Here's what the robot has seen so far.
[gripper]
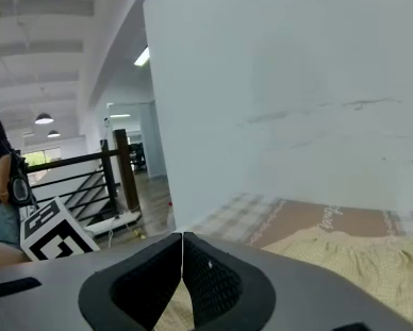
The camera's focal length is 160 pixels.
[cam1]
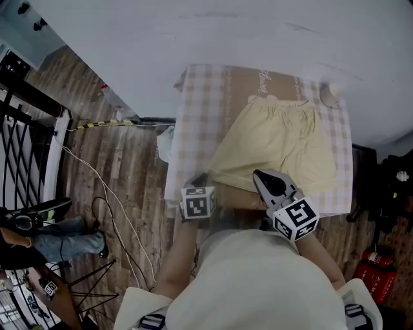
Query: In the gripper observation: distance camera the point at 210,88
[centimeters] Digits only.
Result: 66.2
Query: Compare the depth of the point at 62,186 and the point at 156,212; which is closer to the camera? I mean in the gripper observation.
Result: point at 62,186
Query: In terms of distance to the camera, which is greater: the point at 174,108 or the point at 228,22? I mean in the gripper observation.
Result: point at 174,108
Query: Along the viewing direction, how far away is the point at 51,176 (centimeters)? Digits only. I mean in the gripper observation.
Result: 162.6
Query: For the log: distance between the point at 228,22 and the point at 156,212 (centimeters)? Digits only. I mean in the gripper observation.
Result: 260.0
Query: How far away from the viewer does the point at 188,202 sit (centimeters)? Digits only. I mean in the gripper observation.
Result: 95.7
